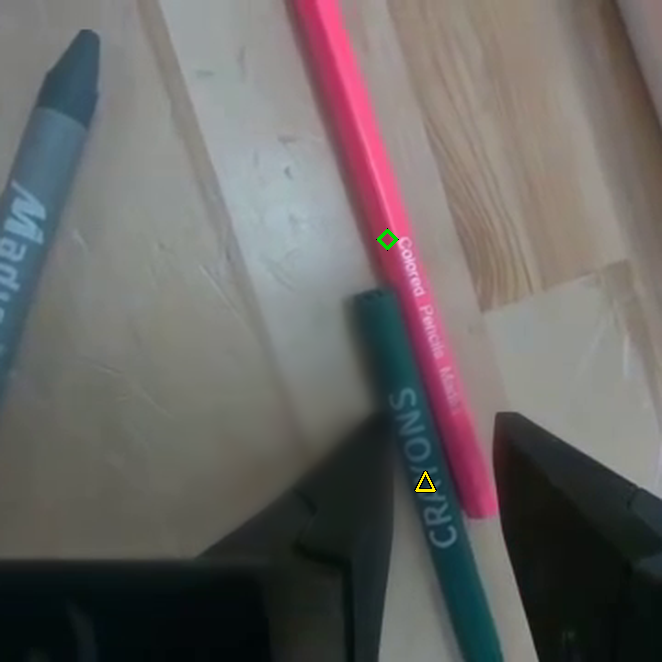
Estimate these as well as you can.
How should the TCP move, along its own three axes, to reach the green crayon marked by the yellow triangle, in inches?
0.1 inches left, 0.4 inches down, 0.1 inches forward
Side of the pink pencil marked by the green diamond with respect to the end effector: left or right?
left
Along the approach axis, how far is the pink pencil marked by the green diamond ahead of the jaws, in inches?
0.7 inches
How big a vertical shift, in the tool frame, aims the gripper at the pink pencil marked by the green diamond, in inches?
1.3 inches up
